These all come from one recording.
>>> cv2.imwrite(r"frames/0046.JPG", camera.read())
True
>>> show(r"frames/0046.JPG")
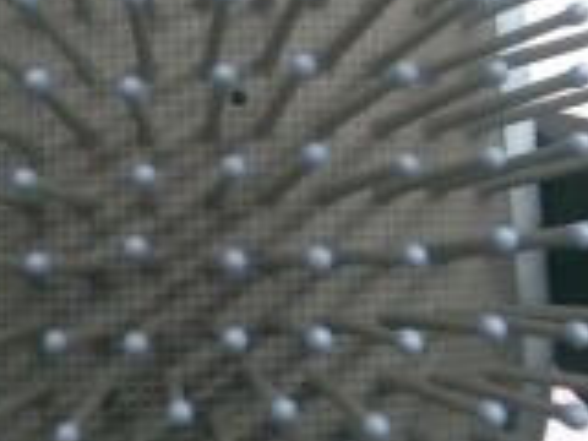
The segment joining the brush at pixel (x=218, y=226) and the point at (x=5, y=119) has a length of 30 mm.
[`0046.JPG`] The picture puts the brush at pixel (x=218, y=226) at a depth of 100 mm.
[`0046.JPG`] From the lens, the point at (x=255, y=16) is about 101 mm away.
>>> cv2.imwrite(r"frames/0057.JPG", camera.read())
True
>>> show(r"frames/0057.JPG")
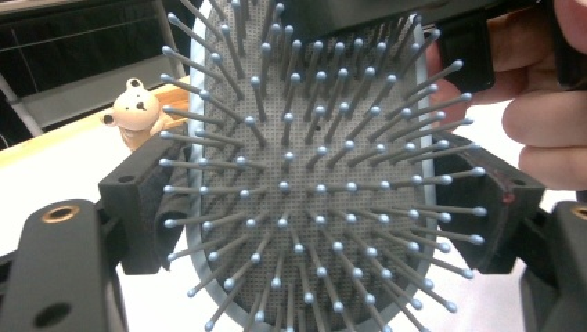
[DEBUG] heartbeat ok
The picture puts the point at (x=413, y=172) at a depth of 98 mm.
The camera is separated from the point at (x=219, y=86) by 107 mm.
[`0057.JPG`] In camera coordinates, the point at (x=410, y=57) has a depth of 103 mm.
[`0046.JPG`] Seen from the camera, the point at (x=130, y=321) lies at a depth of 96 mm.
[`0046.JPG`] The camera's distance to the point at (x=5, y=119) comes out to 97 mm.
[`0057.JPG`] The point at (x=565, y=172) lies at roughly 117 mm from the camera.
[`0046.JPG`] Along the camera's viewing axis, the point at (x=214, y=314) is 99 mm out.
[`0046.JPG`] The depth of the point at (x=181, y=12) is 100 mm.
